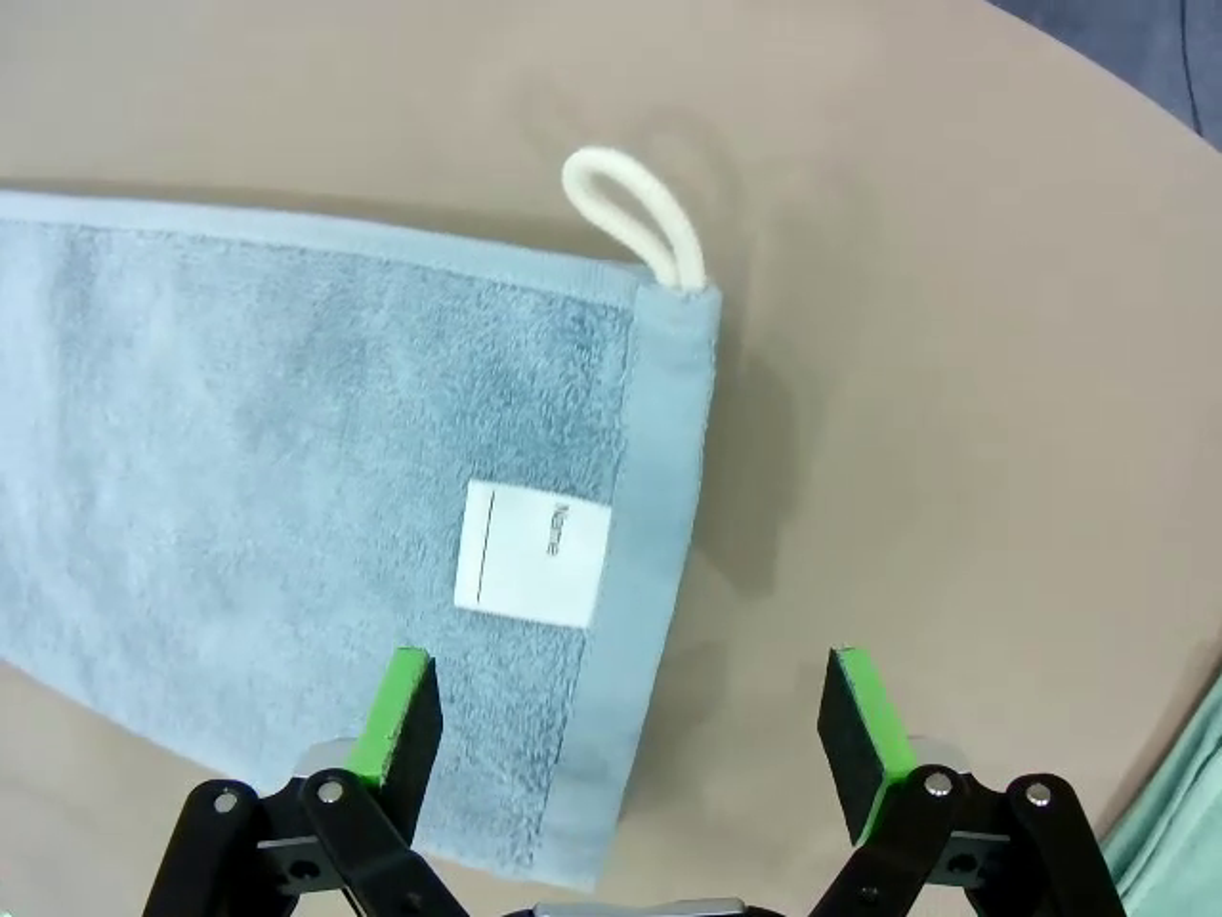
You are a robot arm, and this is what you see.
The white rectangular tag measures 35 millimeters across.
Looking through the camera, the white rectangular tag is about 166 millimeters away.
